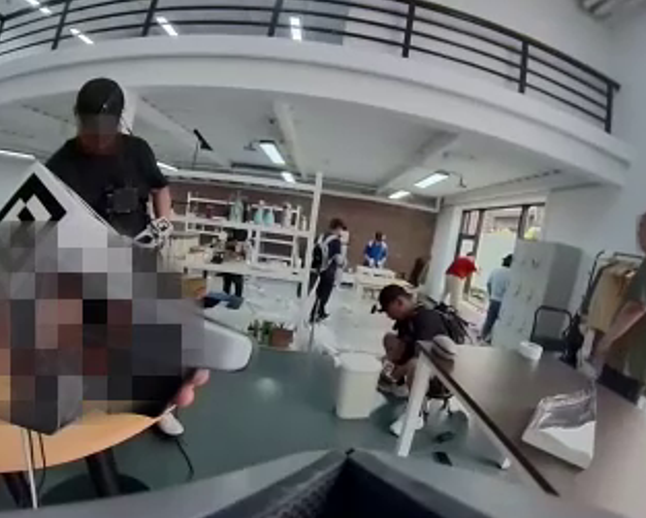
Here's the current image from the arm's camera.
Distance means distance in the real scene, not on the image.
Q: distance between the point at x=384, y=405 and the point at x=550, y=56? -> Approximately 4.13 metres
What is the depth value of the point at x=393, y=213? -> Approximately 6.04 metres
Tell me how far into the scene the point at x=550, y=56 sits, measured from the camera. -> Approximately 2.81 metres
How far does the point at x=636, y=259 lie from the point of view of this shot? -> Approximately 2.28 metres
Is the gap between the camera and the point at x=217, y=366 smaller than 0.07 metres? -> Nope
Find the distance between the point at x=566, y=335 and the camera. -> Approximately 2.88 metres
Tell me how far into the scene the point at x=384, y=405 sits, measured from the camera. -> Approximately 2.18 metres
